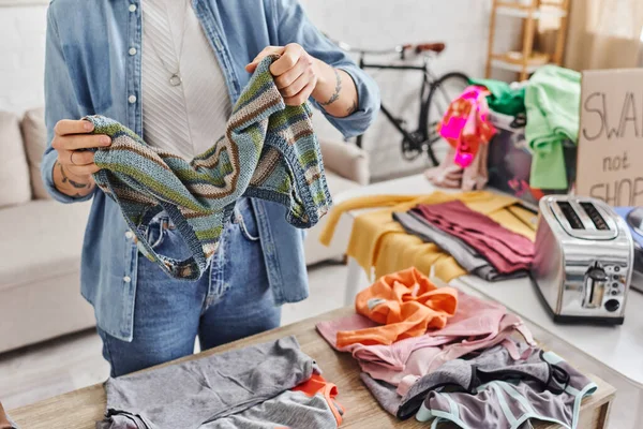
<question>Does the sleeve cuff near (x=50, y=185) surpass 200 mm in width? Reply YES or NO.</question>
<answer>NO</answer>
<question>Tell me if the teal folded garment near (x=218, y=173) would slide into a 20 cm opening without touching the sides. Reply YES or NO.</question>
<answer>NO</answer>
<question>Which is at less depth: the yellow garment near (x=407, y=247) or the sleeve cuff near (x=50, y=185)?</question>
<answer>the sleeve cuff</answer>
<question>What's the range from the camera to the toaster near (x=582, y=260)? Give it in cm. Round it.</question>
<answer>~197 cm</answer>
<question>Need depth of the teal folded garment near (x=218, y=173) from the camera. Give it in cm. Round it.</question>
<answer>~167 cm</answer>
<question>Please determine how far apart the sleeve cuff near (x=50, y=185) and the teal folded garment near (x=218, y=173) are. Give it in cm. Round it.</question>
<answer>~33 cm</answer>
